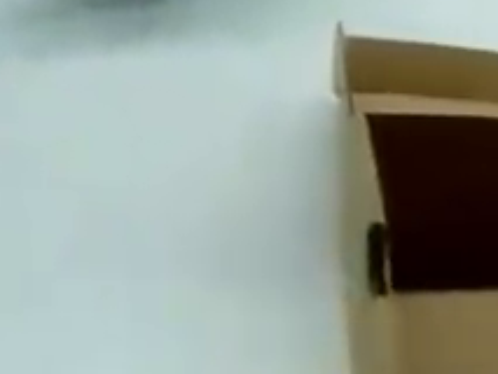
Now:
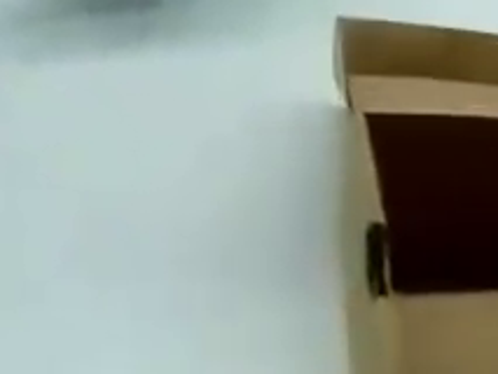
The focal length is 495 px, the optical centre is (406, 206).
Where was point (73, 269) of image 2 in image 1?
[74, 267]
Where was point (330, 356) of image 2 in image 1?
[331, 355]
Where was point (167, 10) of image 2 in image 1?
[170, 6]
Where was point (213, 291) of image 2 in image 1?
[215, 289]
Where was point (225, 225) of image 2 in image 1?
[226, 223]
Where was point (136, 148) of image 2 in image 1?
[138, 145]
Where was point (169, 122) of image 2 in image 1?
[171, 120]
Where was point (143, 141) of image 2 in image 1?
[145, 138]
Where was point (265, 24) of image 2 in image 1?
[267, 21]
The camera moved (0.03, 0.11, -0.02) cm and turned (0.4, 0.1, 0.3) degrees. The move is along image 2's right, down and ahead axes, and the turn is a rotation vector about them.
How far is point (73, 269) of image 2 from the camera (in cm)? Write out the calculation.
Match in image 1: (74, 267)
Lens distortion: too large to triangulate
Depth ≈ 21.7 cm
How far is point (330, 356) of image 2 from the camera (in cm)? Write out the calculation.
Match in image 1: (331, 355)
Lens distortion: too large to triangulate
Depth ≈ 21.3 cm
